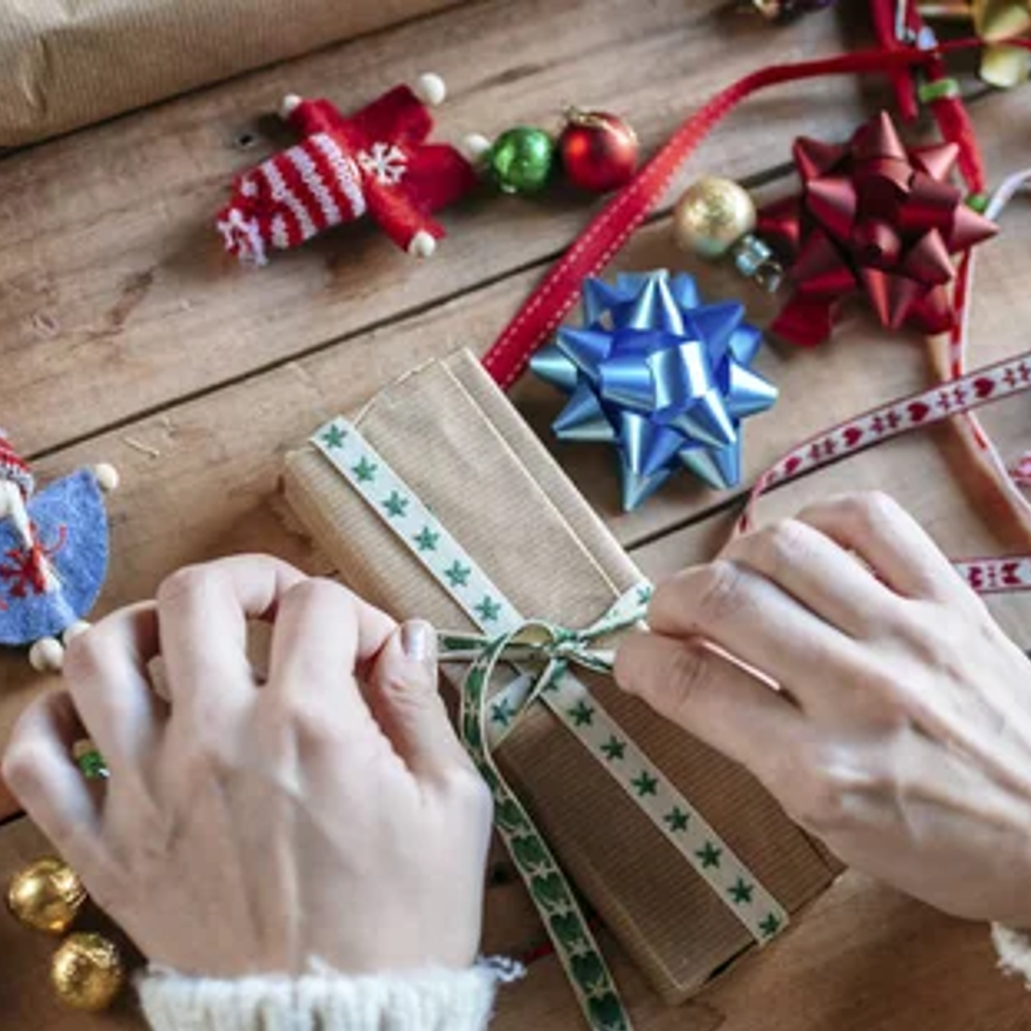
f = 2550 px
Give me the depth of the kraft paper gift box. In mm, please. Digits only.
763
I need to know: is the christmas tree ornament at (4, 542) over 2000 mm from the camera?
no
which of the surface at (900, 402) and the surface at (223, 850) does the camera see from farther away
surface at (900, 402)
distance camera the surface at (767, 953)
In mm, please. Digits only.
764
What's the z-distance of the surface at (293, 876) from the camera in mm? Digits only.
668
